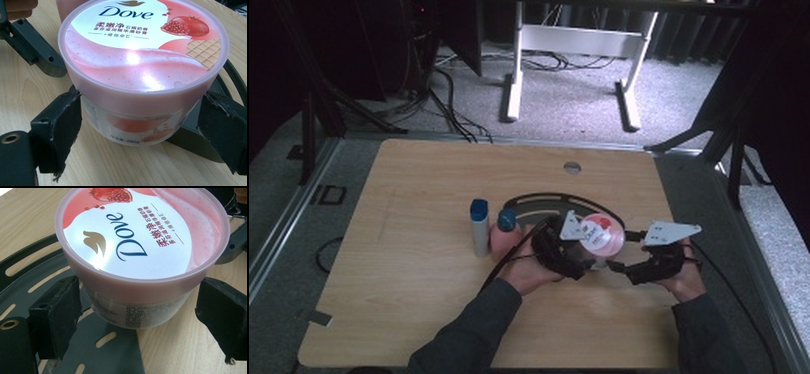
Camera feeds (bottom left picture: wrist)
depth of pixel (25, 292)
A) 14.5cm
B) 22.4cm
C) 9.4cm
B
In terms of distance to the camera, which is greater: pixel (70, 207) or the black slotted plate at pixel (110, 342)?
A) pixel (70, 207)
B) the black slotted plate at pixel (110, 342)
B
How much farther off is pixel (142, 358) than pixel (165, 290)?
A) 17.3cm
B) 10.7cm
B
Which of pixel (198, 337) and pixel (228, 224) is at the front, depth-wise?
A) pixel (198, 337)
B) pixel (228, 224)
B
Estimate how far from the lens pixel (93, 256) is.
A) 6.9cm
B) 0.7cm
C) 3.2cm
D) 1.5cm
A
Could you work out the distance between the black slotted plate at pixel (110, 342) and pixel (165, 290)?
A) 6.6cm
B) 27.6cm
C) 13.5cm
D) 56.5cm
C
